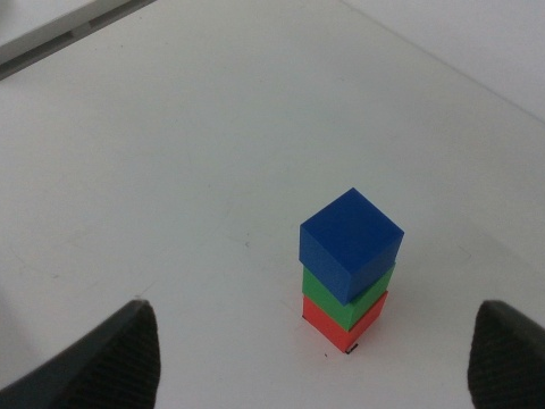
Q1. Which is farther from the spot the photo was taken from, pixel x=42, y=385 or pixel x=487, y=275?
A1. Of the pair pixel x=42, y=385 and pixel x=487, y=275, the one farther out is pixel x=487, y=275.

Q2. Please report the distance between the lens and pixel x=285, y=301. (Unit: mm) A rough figure will do.
A2. Pixel x=285, y=301 sits 472 millimeters from the camera.

Q3. Compute the depth of pixel x=249, y=148 in camera coordinates. (Unit: mm) A rough figure will do.
A3. The estimated depth of pixel x=249, y=148 from the camera is 569 millimeters.

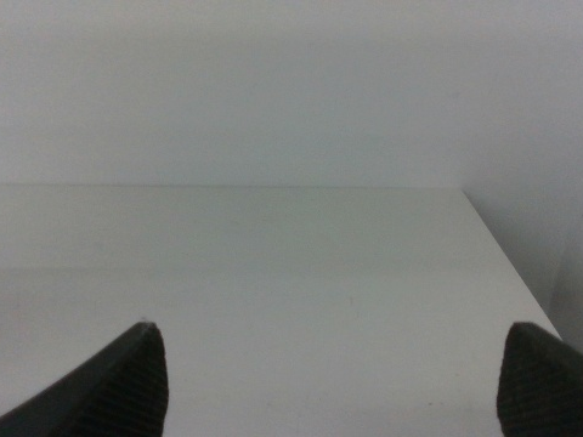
Q4. Which is farther from the spot the photo was taken from, pixel x=143, y=404 or pixel x=160, y=103?
A4. Of the pair pixel x=143, y=404 and pixel x=160, y=103, the one farther out is pixel x=160, y=103.

Q5. Please report the distance between the lens and pixel x=216, y=43. (Unit: mm) A rough figure will do.
A5. Pixel x=216, y=43 sits 576 millimeters from the camera.

Q6. Compute the depth of pixel x=176, y=35 in camera coordinates. (Unit: mm) A rough figure will do.
A6. The estimated depth of pixel x=176, y=35 from the camera is 570 millimeters.

